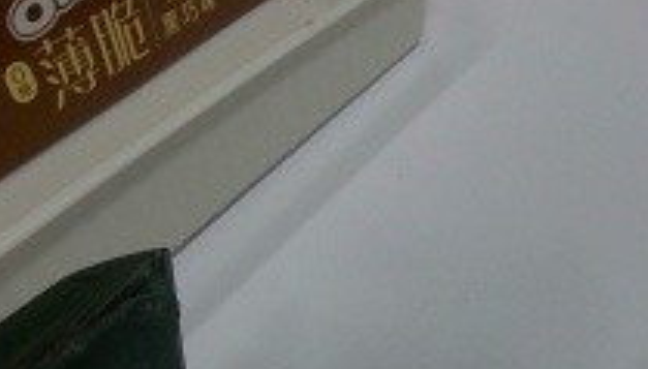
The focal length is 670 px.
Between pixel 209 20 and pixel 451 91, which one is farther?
pixel 209 20

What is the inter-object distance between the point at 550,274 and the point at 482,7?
0.459ft

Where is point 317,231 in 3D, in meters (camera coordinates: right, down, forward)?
(-0.001, 0.013, 0.192)

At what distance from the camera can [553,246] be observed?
0.591 ft

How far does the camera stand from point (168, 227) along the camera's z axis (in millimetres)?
182

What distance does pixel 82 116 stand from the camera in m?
0.228

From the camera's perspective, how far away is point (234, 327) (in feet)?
0.558

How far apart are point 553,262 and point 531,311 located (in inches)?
0.74

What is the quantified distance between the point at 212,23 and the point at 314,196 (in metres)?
0.091

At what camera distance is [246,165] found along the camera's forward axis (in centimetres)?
19.9

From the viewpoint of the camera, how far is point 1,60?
7.89 inches

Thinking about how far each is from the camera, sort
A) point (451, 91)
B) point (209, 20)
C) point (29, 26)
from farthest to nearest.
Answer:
point (209, 20) > point (451, 91) > point (29, 26)

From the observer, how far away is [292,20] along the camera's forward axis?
0.894 feet

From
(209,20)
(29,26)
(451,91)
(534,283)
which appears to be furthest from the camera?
(209,20)

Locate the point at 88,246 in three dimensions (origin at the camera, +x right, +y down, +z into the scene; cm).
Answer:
(-5.2, 1.5, 16.3)

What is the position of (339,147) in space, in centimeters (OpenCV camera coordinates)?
(0.6, -1.1, 21.8)

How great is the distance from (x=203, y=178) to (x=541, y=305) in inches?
3.73

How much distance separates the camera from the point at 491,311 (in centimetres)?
16.6

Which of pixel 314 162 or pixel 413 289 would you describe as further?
pixel 314 162

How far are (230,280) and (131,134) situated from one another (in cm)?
7.0

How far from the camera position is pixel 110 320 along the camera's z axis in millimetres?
76
